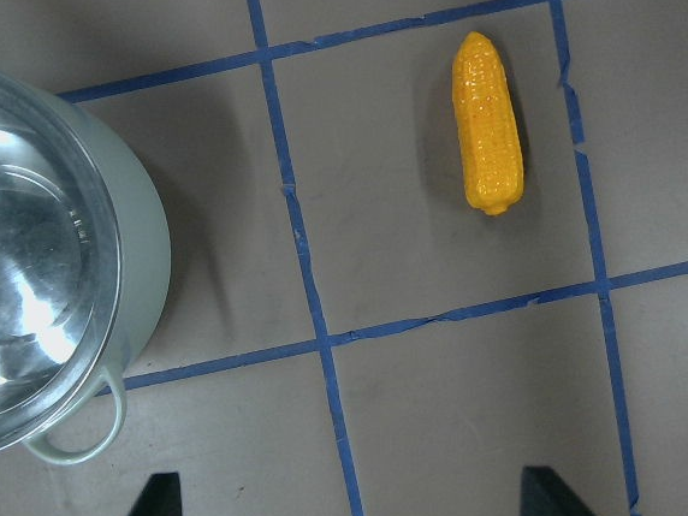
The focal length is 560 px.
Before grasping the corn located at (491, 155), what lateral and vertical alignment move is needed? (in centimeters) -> right by 12.4 and up by 12.8
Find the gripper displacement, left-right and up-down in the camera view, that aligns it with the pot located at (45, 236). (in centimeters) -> left by 20.8 and up by 6.8
